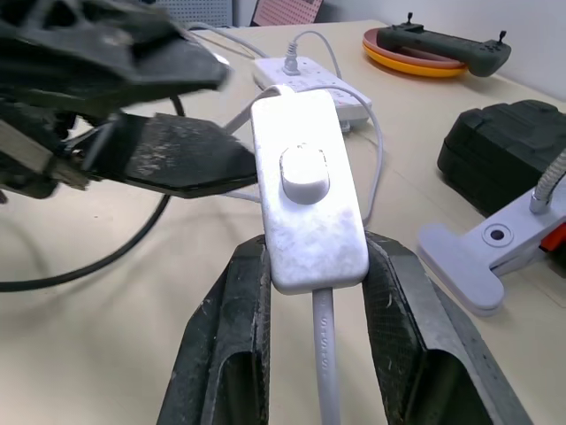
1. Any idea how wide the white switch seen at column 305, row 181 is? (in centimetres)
1.2
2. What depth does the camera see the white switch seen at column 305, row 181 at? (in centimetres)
8.7
